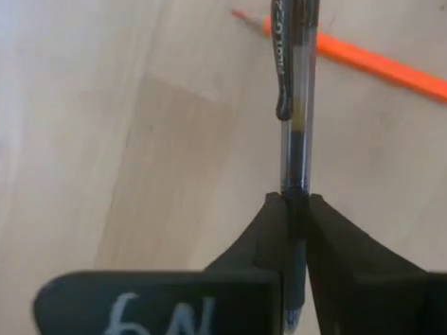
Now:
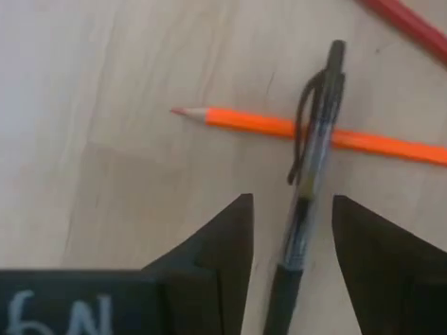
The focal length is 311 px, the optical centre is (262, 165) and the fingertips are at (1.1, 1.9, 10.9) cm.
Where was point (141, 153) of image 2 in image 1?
[195, 88]
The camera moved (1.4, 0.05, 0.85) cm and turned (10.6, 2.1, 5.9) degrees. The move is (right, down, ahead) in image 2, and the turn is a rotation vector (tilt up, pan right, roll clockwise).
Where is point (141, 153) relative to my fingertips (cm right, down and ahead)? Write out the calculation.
Match in image 1: (195, 88)
Lens distortion: small
Without the rotation = (195, 88) rotated by (-10.6, -2.1, -5.9) degrees = (180, 154)
Shift in x = 180 - 141 = 39 px
Pixels from centre = 180 - 262 = -82 px
Depth = (focal length × move right - pixels from centre × move ahead) / shift = (311 × 1.4 - (-82) × 0.85) / 39 = (435.4 - (-69.7)) / 39 = 505.1 / 39 = 13.0 cm
Right of the camera = (x - centre x) × depth / focal length = (141 - 262) × 13.0 / 311 = -5.1 cm
Down from the camera = (y - centre y) × depth / focal length = (153 - 165) × 13.0 / 311 = -0.5 cm
From the fingertips = (right, down, depth) - fingertips = (-5.1, -0.5, 13.0) - (1.1, 1.9, 10.9) = (-6.2, -2.4, 2.1) cm
Is that point where the fingertips would close? no
